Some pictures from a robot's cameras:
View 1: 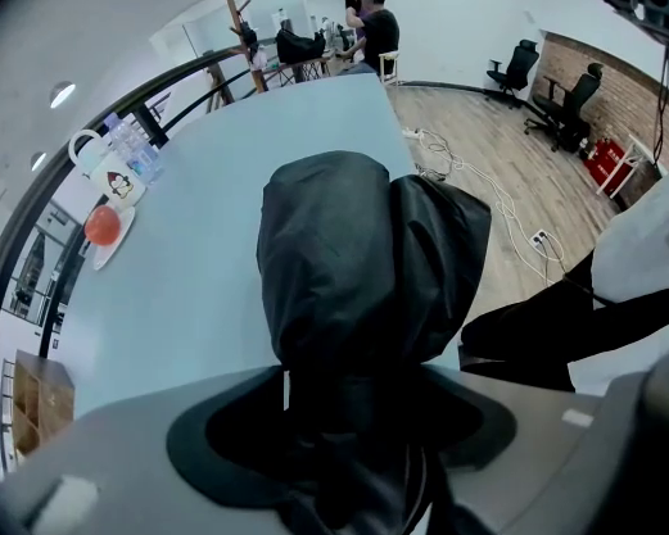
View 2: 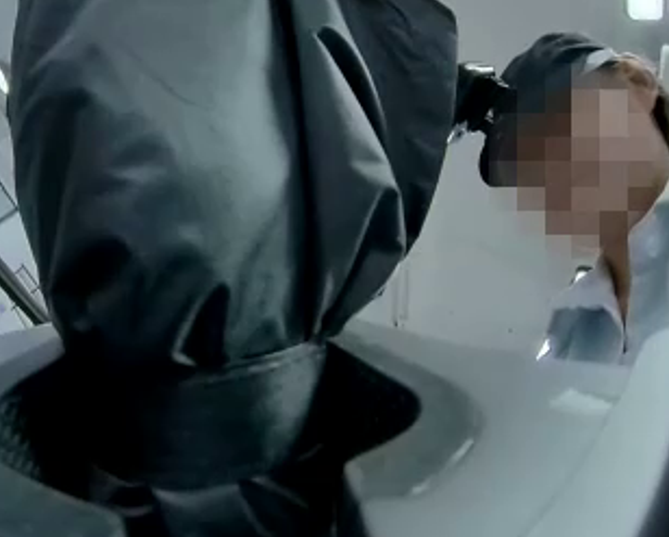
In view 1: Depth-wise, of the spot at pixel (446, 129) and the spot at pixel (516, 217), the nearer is the spot at pixel (516, 217).
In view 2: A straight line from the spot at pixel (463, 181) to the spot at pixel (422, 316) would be 1930 mm long.
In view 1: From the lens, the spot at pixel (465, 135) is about 1443 mm away.
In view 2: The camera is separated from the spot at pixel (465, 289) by 3593 mm.
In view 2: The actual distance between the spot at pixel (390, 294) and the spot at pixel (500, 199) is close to 1701 mm.
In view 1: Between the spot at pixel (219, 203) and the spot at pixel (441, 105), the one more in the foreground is the spot at pixel (219, 203).
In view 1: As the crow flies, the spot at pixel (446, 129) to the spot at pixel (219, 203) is 2235 mm.
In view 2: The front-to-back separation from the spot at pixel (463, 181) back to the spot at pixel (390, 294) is 1364 mm.
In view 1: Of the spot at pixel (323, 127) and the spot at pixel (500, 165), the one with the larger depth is the spot at pixel (500, 165).
